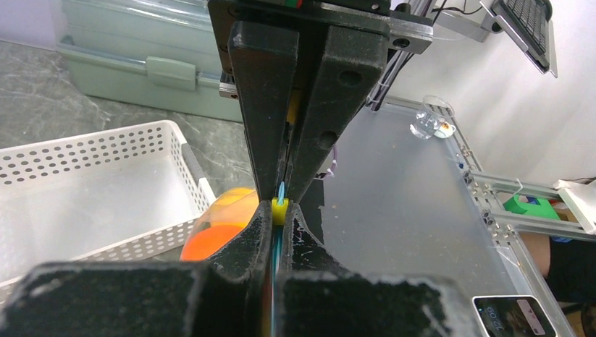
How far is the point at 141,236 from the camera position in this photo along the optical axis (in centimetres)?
40.0

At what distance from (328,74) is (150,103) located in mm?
650

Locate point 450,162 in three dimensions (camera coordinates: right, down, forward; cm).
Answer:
(39.9, -1.6, 82.1)

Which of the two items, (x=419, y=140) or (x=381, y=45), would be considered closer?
(x=381, y=45)

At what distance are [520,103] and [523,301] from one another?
3.055 ft

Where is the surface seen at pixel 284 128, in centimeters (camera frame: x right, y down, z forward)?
(-0.6, -1.6, 12.9)

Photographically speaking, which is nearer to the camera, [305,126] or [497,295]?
[305,126]

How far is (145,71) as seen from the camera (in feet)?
1.92

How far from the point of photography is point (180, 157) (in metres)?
0.54

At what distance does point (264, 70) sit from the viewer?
0.10 m

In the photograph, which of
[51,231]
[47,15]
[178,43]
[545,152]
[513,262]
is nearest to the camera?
[51,231]

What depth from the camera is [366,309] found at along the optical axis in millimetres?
31

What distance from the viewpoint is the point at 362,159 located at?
2.417ft

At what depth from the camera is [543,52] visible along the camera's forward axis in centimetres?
54.6

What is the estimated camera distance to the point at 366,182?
68.8 cm

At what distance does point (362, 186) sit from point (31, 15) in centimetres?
85.3

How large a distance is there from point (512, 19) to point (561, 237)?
55.5 cm

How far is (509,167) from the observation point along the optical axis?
1.55 metres

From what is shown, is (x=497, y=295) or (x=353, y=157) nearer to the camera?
(x=497, y=295)

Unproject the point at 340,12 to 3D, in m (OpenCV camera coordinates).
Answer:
(0.013, -0.049, 0.099)

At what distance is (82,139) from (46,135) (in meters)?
0.15

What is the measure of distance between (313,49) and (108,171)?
548mm

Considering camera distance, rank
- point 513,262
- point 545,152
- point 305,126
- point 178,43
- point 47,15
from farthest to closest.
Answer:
1. point 545,152
2. point 47,15
3. point 513,262
4. point 178,43
5. point 305,126
